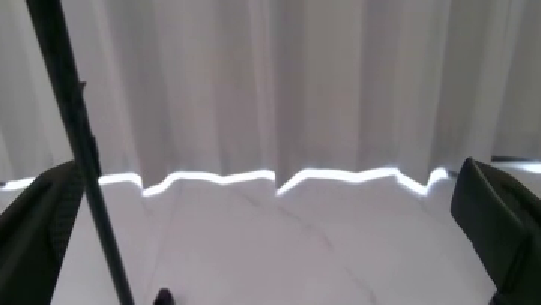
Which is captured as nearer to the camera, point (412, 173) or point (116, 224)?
point (116, 224)

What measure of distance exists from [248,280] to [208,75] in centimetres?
59.0

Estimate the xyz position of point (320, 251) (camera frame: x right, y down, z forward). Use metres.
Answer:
(0.126, 0.252, 1.233)

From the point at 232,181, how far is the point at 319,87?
0.388 m

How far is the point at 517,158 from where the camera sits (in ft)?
5.076

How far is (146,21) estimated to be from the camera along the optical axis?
1.335m

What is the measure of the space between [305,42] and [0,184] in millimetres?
1065

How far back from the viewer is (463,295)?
1.098 m

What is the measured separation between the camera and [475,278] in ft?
3.737

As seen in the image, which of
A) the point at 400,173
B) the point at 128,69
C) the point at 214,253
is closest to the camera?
the point at 214,253

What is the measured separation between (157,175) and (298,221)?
48.0 cm

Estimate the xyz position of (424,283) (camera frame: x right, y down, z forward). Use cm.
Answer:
(35.2, 30.3, 113.2)

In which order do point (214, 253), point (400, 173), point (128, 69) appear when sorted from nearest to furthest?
1. point (214, 253)
2. point (128, 69)
3. point (400, 173)

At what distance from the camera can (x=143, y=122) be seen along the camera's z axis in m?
1.446

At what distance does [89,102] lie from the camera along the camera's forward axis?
141.6cm

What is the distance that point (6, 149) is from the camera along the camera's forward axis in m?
1.486

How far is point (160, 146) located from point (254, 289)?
0.591 m

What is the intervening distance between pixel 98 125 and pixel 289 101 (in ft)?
1.900

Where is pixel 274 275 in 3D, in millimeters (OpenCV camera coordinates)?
(8, 299, 1164)

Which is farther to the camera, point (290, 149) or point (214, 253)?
point (290, 149)

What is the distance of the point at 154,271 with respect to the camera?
1.181 meters

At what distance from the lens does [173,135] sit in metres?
1.507

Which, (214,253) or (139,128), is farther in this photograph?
(139,128)
